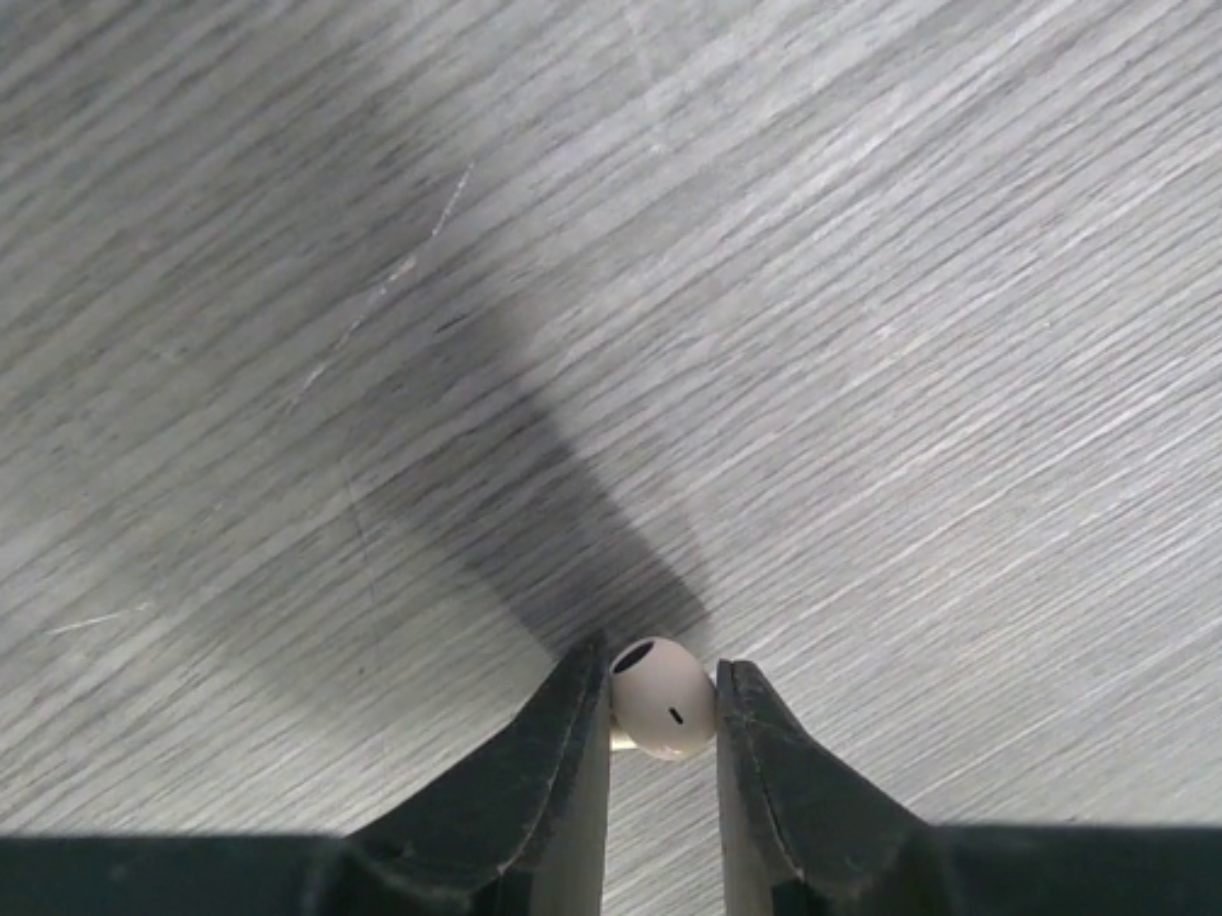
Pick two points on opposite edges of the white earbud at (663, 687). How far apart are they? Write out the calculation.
Actual size: about 1.7 cm
Edge pixels: (663, 640), (663, 756)
Size in the image = 756 - 640 = 116 px
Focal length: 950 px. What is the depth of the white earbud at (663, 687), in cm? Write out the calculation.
Depth = focal length * actual size / size in the image = 950 * 1.7 / 116 = 13.9 cm
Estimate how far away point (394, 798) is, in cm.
15.6
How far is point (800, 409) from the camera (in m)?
0.13
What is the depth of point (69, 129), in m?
0.09
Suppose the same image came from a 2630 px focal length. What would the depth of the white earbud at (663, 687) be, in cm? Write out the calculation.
Depth = focal length * actual size / size in the image = 2630 * 1.7 / 116 = 38.5 cm
